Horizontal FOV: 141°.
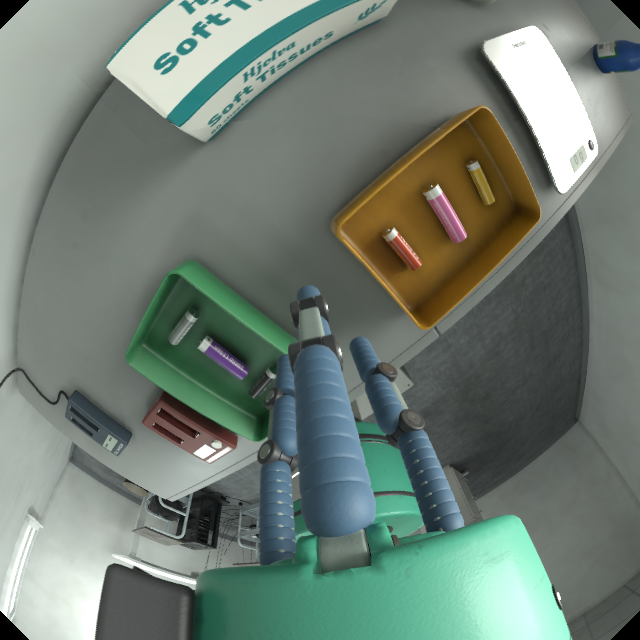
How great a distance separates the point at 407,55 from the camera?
0.503 ft

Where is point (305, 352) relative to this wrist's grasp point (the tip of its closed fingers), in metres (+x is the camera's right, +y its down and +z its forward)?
(-0.005, -0.007, -0.091)

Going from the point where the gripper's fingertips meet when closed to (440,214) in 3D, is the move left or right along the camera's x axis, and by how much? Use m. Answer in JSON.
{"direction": "right", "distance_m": 0.117}

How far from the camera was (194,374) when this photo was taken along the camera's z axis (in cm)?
30.0

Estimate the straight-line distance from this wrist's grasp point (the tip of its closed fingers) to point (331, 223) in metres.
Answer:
0.118

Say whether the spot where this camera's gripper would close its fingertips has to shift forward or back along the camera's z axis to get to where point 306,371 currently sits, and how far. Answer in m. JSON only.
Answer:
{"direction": "back", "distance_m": 0.099}

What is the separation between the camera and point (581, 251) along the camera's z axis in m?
1.071

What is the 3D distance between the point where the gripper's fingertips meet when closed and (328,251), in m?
0.112

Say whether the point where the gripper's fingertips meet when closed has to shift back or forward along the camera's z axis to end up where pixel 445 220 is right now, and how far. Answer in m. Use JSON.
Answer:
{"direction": "forward", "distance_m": 0.047}

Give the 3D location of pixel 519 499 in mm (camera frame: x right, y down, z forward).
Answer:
(2815, 2533, 2274)

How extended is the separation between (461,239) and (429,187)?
63mm

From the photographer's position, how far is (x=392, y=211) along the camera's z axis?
0.231 meters

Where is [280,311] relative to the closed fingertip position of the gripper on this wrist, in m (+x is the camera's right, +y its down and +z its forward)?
(-0.042, -0.026, 0.099)

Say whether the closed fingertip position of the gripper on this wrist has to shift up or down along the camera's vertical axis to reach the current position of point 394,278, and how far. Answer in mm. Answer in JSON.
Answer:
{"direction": "up", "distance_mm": 61}

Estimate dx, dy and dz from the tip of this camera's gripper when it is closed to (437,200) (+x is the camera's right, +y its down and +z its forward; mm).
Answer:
(111, -130, 36)

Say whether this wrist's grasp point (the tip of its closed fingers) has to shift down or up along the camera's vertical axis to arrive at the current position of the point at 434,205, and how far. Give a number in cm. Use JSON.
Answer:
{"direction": "up", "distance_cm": 12.7}

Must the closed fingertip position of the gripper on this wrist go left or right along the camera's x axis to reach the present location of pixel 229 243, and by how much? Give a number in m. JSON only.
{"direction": "left", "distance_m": 0.088}

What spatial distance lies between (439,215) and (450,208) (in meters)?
0.014

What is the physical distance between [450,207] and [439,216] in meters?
0.015

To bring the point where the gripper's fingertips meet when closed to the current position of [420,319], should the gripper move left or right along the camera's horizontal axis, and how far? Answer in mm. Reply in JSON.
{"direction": "right", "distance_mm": 106}
